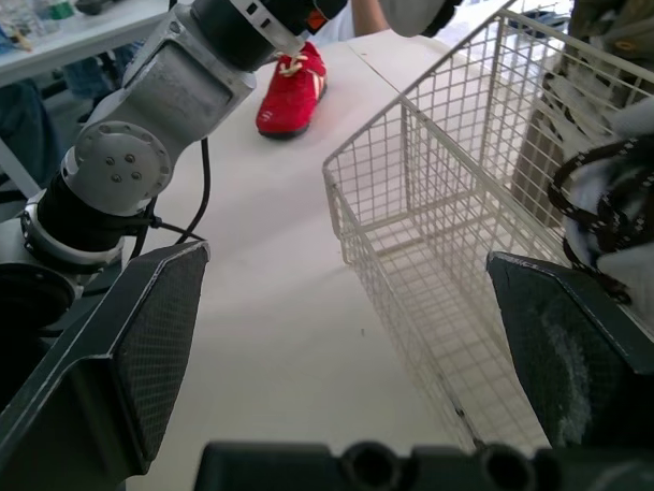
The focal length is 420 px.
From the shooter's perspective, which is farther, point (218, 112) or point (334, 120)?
point (334, 120)

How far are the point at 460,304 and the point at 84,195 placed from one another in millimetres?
270

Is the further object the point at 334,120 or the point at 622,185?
the point at 334,120

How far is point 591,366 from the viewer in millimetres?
66

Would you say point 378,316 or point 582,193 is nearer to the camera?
point 582,193

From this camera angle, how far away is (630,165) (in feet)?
0.47

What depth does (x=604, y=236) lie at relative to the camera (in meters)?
0.15

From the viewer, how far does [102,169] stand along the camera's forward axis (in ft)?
0.74

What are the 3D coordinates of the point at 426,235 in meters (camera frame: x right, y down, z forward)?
(0.090, -0.009, 0.377)

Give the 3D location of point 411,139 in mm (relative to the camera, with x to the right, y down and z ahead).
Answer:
(64, -81, 317)

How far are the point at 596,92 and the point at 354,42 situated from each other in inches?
21.76

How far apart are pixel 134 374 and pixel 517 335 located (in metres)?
0.07

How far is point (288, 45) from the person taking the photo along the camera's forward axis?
218mm

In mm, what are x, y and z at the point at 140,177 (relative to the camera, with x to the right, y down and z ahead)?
(-107, -39, 235)

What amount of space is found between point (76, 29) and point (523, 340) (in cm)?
112.0

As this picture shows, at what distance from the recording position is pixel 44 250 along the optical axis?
0.829 ft

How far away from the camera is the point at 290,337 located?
334 mm

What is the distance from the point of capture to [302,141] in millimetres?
526

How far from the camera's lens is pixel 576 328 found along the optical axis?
0.07 metres

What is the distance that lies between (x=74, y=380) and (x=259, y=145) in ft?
1.67

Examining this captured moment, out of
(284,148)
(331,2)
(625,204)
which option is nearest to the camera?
(625,204)

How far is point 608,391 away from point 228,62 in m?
0.22

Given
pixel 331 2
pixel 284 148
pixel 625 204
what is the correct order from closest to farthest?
pixel 625 204 → pixel 331 2 → pixel 284 148
